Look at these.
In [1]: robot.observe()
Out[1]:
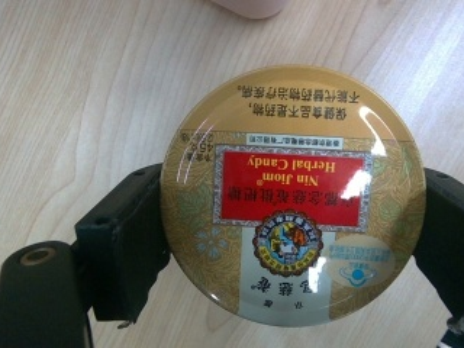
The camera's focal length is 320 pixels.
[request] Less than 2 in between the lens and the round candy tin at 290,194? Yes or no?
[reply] No.
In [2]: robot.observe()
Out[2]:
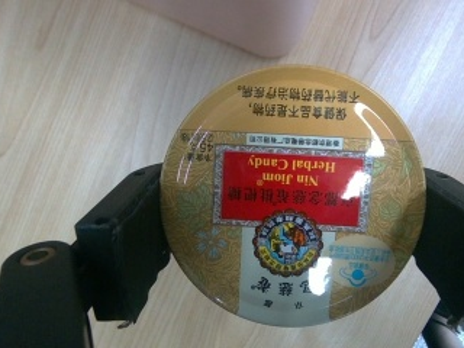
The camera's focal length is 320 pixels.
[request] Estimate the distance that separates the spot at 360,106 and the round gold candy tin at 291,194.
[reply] Approx. 1.1 in.
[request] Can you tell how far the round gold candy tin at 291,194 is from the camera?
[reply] Approx. 3.1 in.
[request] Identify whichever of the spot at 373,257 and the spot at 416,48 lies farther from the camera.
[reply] The spot at 416,48.
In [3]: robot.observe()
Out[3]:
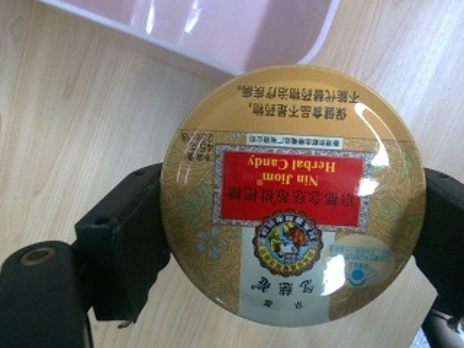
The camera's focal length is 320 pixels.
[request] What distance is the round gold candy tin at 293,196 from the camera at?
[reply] Approx. 3.2 in.
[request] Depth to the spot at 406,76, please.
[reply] Approx. 9.0 in.
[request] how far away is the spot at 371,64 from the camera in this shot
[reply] Approx. 9.1 in.
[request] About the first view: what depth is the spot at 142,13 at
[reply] Approx. 7.3 in.
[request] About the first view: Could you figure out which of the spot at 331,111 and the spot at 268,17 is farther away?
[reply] The spot at 268,17.
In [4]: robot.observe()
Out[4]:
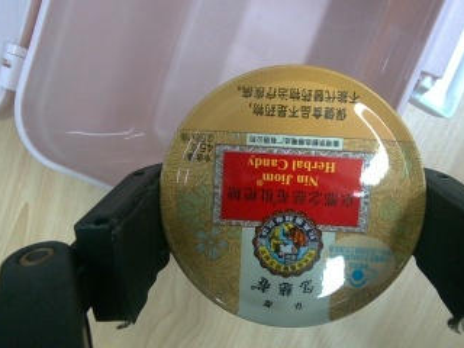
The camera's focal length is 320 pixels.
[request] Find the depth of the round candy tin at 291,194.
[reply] Approx. 3.2 in.
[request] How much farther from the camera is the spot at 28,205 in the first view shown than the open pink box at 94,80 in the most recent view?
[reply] 1.2 in.
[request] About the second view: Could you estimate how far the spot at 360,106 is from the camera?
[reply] Approx. 3.0 in.
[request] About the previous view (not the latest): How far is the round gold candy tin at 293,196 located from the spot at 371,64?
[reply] Approx. 7.8 in.
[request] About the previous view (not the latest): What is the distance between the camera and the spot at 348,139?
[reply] Approx. 3.1 in.
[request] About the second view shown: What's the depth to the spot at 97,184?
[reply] Approx. 10.0 in.
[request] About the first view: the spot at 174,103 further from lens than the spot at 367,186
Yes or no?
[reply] Yes.
